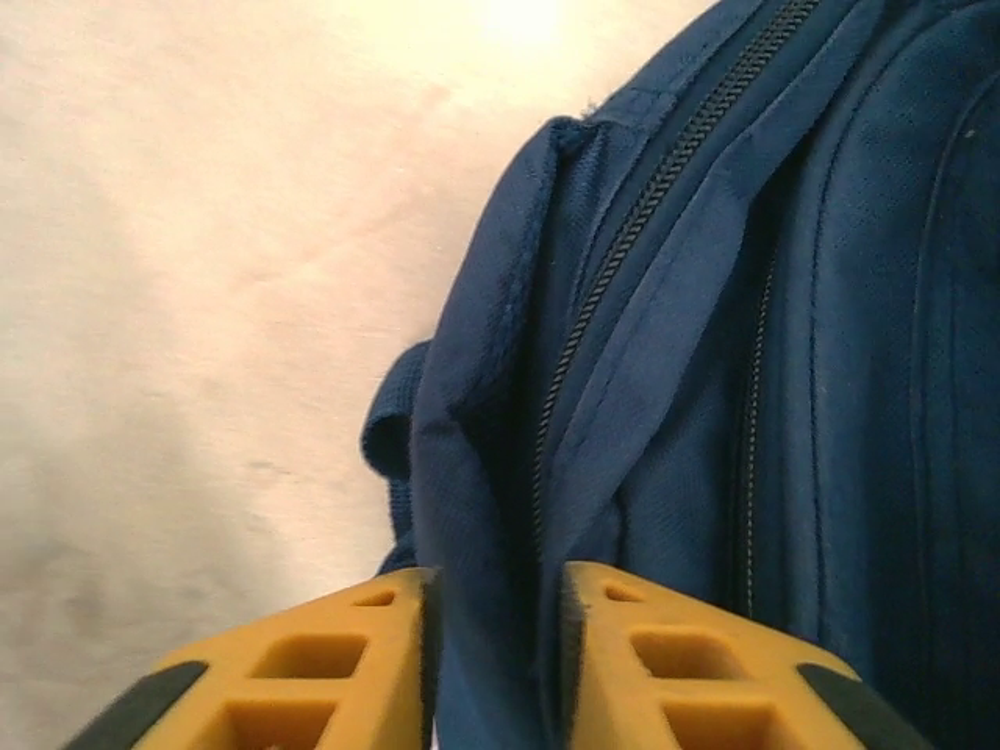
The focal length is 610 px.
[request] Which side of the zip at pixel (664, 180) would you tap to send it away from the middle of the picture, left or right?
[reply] Left
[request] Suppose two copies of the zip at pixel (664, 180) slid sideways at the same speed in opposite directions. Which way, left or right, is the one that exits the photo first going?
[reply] Right
